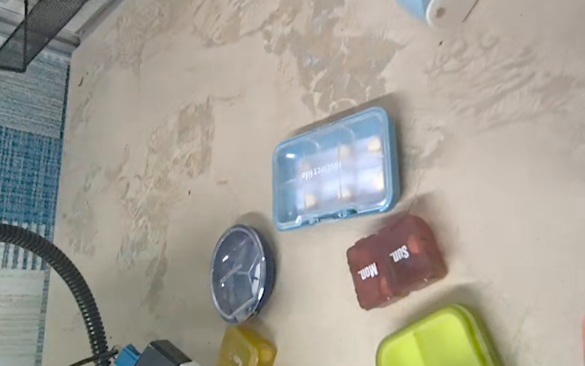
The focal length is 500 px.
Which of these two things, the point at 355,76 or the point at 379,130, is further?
the point at 355,76

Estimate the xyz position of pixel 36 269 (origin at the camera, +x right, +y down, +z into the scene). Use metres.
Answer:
(-0.400, 0.125, 0.836)

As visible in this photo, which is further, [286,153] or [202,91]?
[202,91]

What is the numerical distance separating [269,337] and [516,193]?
225 millimetres

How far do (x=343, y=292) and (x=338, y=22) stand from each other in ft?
0.658

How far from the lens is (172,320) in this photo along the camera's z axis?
52.4 centimetres

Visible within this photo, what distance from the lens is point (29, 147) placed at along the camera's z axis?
0.860m

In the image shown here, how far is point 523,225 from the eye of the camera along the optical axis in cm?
27.5

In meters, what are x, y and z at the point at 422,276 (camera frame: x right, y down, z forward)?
(0.078, 0.051, 0.296)

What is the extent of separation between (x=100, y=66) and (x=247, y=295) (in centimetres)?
51.0

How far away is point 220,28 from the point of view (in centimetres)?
53.9

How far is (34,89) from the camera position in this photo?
2.885 ft

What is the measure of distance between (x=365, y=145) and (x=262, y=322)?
0.551 feet

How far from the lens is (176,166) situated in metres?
0.563

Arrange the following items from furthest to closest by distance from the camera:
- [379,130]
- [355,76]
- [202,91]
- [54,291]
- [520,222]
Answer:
1. [54,291]
2. [202,91]
3. [355,76]
4. [379,130]
5. [520,222]

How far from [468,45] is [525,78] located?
0.046m

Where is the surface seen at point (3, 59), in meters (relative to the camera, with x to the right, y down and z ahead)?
(-0.401, -0.163, 0.733)

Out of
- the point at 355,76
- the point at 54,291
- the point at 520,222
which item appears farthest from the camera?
the point at 54,291

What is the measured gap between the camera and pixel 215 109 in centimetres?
52.3

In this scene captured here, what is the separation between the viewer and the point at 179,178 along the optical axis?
553 mm

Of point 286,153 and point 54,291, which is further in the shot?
point 54,291

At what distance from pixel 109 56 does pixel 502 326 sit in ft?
2.187

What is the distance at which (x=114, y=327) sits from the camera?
0.615 meters
